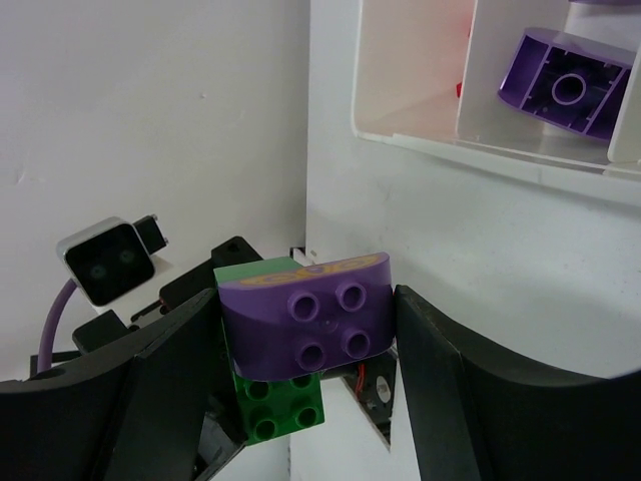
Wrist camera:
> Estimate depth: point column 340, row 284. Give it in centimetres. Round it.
around 13 centimetres
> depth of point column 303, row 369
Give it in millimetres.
around 126 millimetres
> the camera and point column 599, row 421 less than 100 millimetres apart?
yes
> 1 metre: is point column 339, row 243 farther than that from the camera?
no
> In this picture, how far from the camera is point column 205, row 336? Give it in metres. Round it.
around 0.12 metres
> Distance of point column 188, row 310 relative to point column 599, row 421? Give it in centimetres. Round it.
around 10 centimetres
